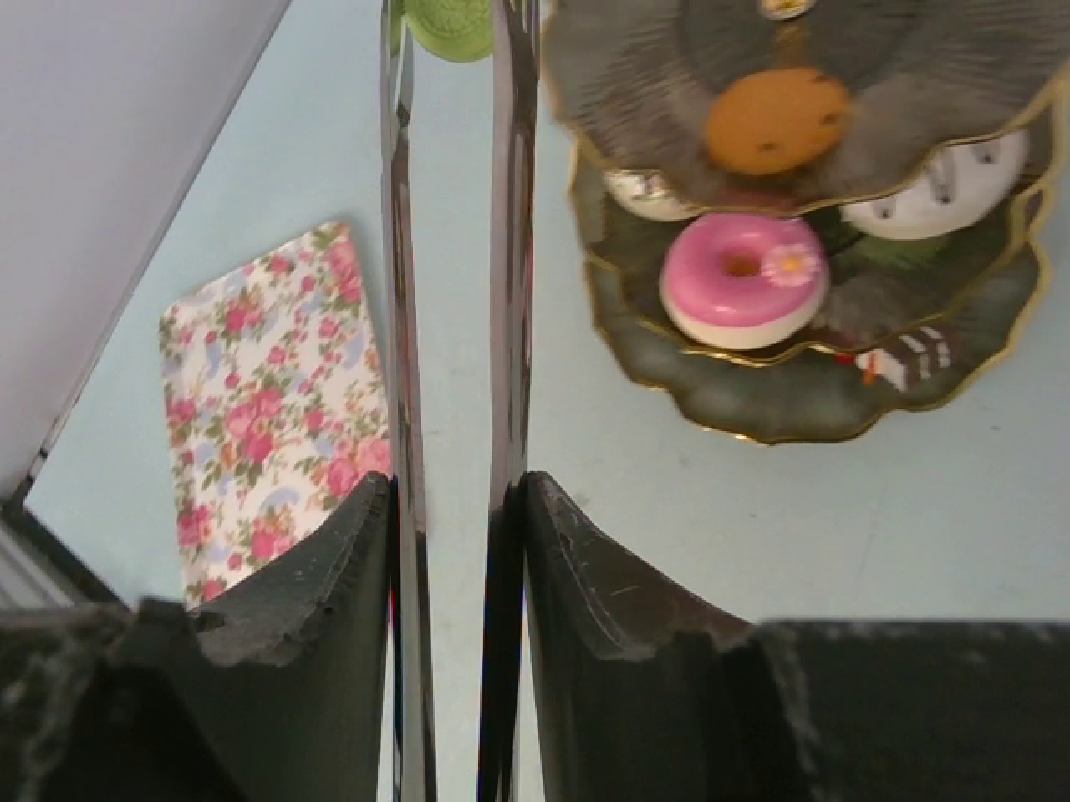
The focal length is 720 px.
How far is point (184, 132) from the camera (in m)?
0.769
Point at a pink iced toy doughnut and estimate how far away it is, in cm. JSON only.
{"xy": [748, 271], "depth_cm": 31.1}
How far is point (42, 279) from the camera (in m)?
0.717
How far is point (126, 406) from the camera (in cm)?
68.0
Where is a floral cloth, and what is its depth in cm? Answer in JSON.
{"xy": [275, 391], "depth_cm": 60.3}
